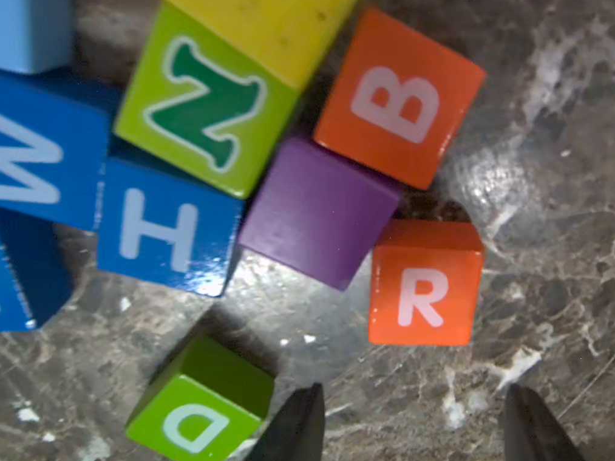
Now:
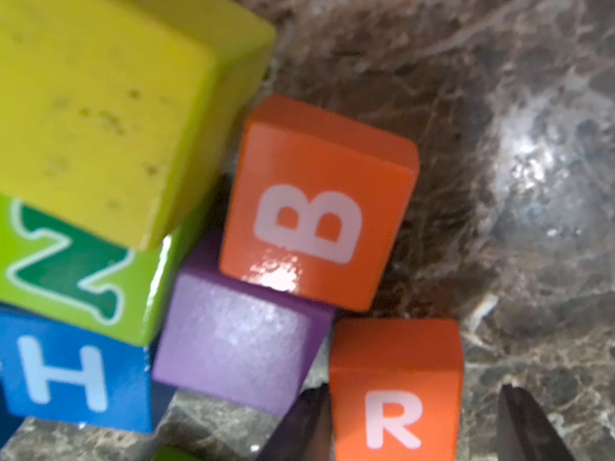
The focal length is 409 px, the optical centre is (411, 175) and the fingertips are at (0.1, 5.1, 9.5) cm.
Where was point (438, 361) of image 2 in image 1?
[465, 245]
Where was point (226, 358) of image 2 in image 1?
[305, 224]
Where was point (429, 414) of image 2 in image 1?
[453, 293]
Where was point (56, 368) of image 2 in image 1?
[151, 223]
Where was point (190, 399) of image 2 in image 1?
[241, 284]
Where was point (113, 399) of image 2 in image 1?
[194, 261]
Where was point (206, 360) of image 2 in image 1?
[287, 225]
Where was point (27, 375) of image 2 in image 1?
[124, 228]
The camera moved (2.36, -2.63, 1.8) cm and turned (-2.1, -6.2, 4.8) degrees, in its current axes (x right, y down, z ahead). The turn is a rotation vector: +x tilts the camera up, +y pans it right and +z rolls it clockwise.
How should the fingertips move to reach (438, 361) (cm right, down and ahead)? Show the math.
In image 1: (465, 245)
Lens distortion: small
With the camera's turn undone = (465, 245) rotated by (2.1, 6.2, -4.8) degrees = (516, 224)
Disparity in y = 224 - 361 = -137 px
Pixels from centre = 224 - 175 = 49 px
Depth = (focal length · move down - pixels from centre · move ahead) / disparity = (409 · (-2.63) - 49 · 1.8) / (-137) = (-1075.67 - 88.2) / (-137) = -1163.87 / (-137) = 8.5 cm
Right of the camera ≈ 0.6 cm
Down from the camera ≈ 3.6 cm
From the fingertips = (right, down, depth) - fingertips = (0.6, 3.6, 8.5) - (0.1, 5.1, 9.5) = (0.5, -1.5, -1.0) cm
Is that point where the fingertips would close? maybe
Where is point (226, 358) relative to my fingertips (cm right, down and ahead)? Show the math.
In image 1: (305, 224)
Lens distortion: small
With the camera's turn undone = (305, 224) rotated by (2.1, 6.2, -4.8) degrees = (355, 215)
Disparity in y = 215 - 358 = -143 px
Pixels from centre = 215 - 175 = 40 px
Depth = (focal length · move down - pixels from centre · move ahead) / disparity = (409 · (-2.63) - 40 · 1.8) / (-143) = (-1075.67 - 72) / (-143) = -1147.67 / (-143) = 8.0 cm
Right of the camera ≈ -3.6 cm
Down from the camera ≈ 3.3 cm
From the fingertips = (right, down, depth) - fingertips = (-3.6, 3.3, 8.0) - (0.1, 5.1, 9.5) = (-3.7, -1.8, -1.5) cm
Is that point where the fingertips would close? no
